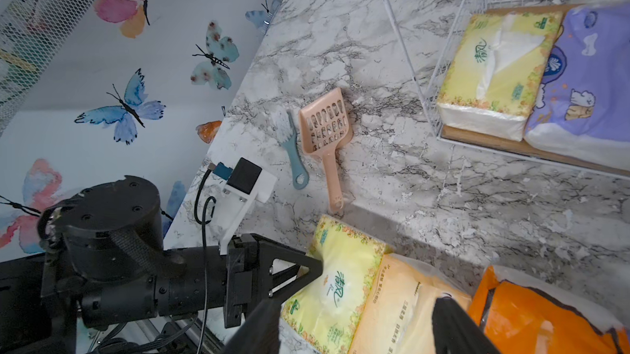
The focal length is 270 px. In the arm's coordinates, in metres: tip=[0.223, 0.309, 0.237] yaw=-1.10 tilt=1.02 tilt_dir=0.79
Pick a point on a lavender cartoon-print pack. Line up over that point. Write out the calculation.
Lavender cartoon-print pack: pixel (612, 85)
Where the gripper would land: (451, 316)
Error right in the image ≈ 0.170 m
Error up in the image ≈ 0.167 m
Image right, in the arm's axes = (cos(yaw), sin(yaw)) = (cos(-1.10), sin(-1.10)) = (0.454, -0.891)
Image up, in the arm's axes = (-sin(yaw), cos(yaw)) = (0.891, 0.454)
Move = error right × image right + error up × image up = 0.170 × (0.454, -0.891) + 0.167 × (0.891, 0.454) = (0.226, -0.076) m
Target = tip + move = (0.223, 0.309) + (0.226, -0.076) = (0.449, 0.233) m
Distance to move = √(0.226² + (-0.076)²) = 0.238 m
Lined up already (within 0.02 m)? 0.238 ≥ 0.02, so no
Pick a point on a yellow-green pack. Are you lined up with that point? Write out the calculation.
Yellow-green pack: pixel (498, 71)
Where the gripper would land: (451, 316)
Error right in the image ≈ 0.091 m
Error up in the image ≈ 0.213 m
Image right, in the arm's axes = (cos(yaw), sin(yaw)) = (cos(-1.10), sin(-1.10)) = (0.454, -0.891)
Image up, in the arm's axes = (-sin(yaw), cos(yaw)) = (0.891, 0.454)
Move = error right × image right + error up × image up = 0.091 × (0.454, -0.891) + 0.213 × (0.891, 0.454) = (0.231, 0.016) m
Target = tip + move = (0.223, 0.309) + (0.231, 0.016) = (0.454, 0.325) m
Distance to move = √(0.231² + 0.016²) = 0.232 m
Lined up (within 0.02 m)? 0.232 ≥ 0.02, so no
